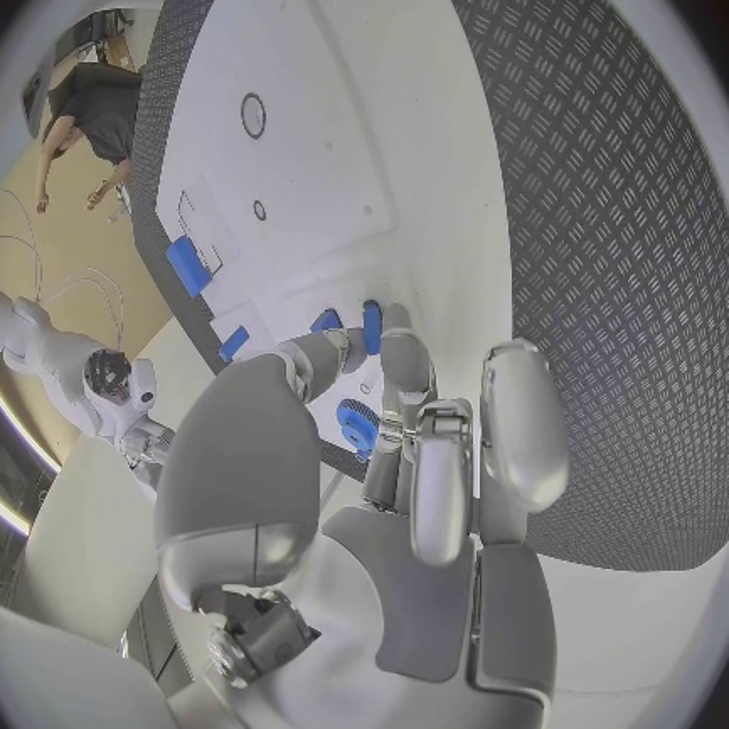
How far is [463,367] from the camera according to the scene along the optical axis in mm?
133

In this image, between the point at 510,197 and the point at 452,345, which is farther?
the point at 452,345

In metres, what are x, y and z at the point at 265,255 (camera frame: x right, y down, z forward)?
(-0.077, -0.069, 0.160)

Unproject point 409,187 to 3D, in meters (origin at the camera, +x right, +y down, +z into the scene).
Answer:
(0.021, -0.063, 0.089)

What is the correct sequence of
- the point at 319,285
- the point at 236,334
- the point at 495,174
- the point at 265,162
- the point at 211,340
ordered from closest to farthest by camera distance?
the point at 495,174, the point at 265,162, the point at 319,285, the point at 236,334, the point at 211,340

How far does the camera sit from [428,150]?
0.076 m

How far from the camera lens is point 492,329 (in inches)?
4.33

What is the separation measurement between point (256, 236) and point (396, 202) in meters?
0.113

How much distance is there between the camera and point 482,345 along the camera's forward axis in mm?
118

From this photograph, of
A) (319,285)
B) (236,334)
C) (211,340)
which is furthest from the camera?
(211,340)

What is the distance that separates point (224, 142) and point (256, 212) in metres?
0.049

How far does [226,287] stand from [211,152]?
0.130m

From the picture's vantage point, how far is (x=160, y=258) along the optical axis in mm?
331

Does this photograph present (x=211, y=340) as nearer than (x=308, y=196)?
No

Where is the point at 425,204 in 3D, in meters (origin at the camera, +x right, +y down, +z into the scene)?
(0.027, -0.057, 0.091)

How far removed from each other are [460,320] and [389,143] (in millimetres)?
78

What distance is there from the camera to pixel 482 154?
6.8 cm

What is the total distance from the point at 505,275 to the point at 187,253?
301 mm

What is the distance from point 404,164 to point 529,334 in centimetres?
9.2

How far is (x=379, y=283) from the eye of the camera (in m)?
0.125

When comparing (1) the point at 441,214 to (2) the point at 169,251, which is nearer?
(1) the point at 441,214

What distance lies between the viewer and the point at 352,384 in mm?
208

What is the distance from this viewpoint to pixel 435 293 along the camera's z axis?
0.115 m
